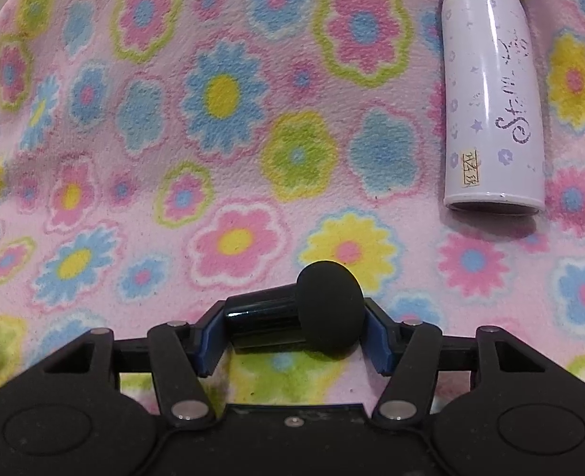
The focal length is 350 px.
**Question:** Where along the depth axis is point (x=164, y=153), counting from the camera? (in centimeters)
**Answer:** 24.1 cm

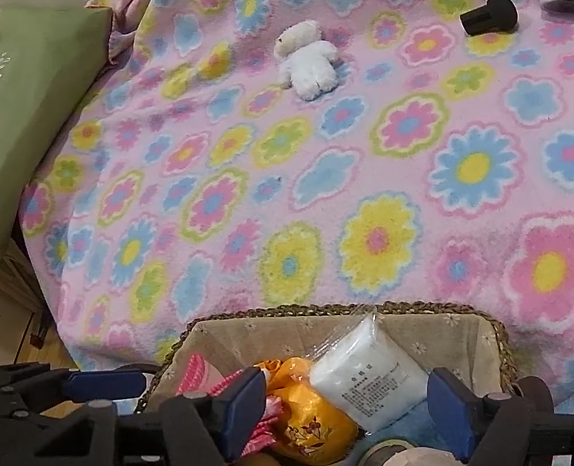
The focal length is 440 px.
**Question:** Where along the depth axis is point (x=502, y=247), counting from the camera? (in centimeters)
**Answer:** 23.6 cm

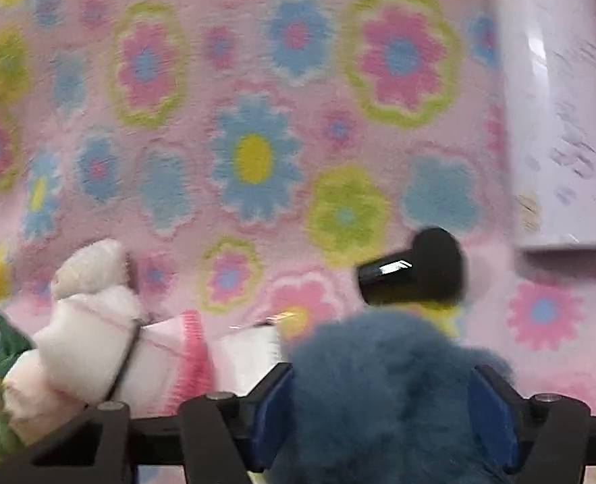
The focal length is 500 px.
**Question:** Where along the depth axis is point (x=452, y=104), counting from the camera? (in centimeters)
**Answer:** 26.8 cm

